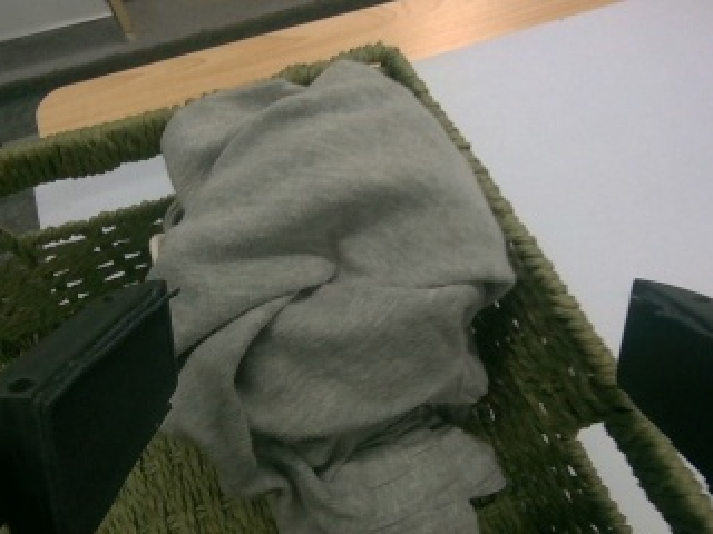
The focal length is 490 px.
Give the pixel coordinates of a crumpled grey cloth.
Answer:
(326, 279)

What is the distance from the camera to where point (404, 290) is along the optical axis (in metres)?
0.124

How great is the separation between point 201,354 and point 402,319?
0.051 meters

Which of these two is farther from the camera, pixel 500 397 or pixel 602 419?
pixel 500 397

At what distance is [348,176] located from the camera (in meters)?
0.122

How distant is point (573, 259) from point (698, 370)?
0.226 metres

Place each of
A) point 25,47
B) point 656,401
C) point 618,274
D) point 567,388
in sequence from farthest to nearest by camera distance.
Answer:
1. point 25,47
2. point 618,274
3. point 567,388
4. point 656,401

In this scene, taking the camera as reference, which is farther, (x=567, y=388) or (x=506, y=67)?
(x=506, y=67)

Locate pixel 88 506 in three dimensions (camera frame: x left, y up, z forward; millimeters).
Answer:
(36, -32, 64)

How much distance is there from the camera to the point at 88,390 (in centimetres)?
6.4

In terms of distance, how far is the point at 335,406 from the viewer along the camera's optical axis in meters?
0.125

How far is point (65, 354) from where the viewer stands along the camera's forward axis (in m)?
0.064

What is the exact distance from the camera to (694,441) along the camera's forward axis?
75 millimetres

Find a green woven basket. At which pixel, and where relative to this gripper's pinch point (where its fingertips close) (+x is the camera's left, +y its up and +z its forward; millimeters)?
(549, 334), offset (-51, -13, 35)

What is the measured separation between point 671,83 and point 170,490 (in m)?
0.419

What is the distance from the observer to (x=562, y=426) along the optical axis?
165 millimetres

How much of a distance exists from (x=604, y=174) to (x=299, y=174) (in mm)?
262

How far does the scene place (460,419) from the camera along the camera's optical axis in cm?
19.4

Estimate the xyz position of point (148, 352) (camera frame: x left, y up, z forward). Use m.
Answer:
(0.034, -0.014, 0.079)
